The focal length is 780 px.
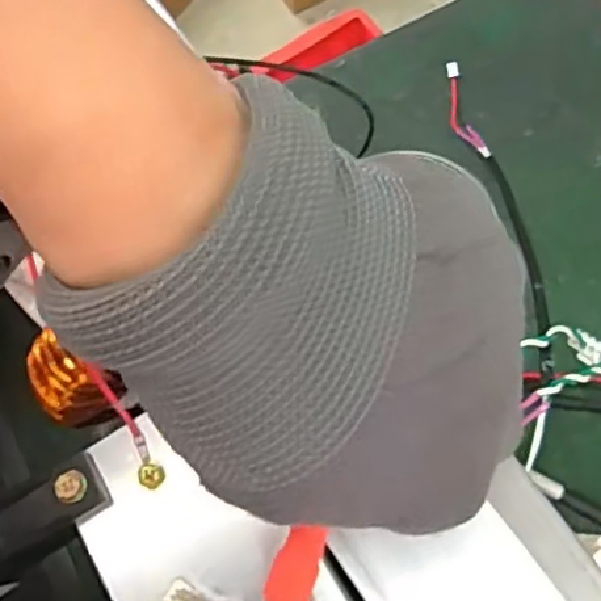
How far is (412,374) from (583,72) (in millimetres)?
448

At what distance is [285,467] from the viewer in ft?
0.502

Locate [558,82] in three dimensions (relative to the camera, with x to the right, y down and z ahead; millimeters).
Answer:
(183, -155, 528)

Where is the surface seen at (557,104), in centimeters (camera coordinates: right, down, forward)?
(18.1, -13.8, 52.5)

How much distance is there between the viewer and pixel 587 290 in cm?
50.0

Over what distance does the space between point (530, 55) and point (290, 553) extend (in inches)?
16.46

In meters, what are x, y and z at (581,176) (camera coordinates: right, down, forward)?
(0.192, -0.085, 0.515)

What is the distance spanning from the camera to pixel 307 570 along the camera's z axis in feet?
0.787

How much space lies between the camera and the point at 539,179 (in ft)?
1.703

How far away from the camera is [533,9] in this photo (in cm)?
54.2

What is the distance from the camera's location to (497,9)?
54.6 centimetres

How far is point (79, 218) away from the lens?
12.8cm

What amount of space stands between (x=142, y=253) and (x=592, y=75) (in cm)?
48.6

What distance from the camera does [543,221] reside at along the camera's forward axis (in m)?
0.513

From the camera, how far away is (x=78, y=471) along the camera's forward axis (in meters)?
0.276
